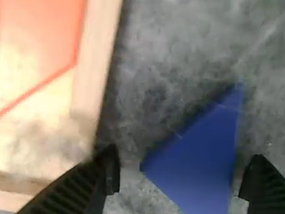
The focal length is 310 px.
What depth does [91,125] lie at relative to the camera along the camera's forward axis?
0.108 m

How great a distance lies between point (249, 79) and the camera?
0.361 ft

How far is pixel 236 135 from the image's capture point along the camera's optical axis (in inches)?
4.50

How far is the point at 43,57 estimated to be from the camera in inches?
3.91

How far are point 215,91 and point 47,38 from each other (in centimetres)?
6.1

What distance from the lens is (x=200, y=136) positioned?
0.375 ft

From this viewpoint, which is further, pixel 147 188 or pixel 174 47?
pixel 147 188

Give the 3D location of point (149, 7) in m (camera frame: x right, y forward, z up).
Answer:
(0.002, 0.101, 0.033)

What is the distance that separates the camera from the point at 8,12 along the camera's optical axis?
0.095 meters

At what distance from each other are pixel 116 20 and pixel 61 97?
1.29 inches

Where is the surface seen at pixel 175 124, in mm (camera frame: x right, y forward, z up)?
(13, 117, -7)

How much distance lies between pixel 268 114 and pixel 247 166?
2.1cm

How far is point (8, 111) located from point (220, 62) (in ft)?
0.252

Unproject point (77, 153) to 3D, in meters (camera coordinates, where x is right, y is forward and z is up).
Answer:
(-0.024, 0.113, -0.017)

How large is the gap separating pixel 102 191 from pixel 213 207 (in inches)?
1.81

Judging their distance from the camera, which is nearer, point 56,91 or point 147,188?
point 56,91

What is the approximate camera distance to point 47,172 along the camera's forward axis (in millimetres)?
119

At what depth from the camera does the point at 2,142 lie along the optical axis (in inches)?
4.50

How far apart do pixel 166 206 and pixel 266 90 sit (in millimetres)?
62

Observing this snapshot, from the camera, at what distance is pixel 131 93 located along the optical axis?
112mm
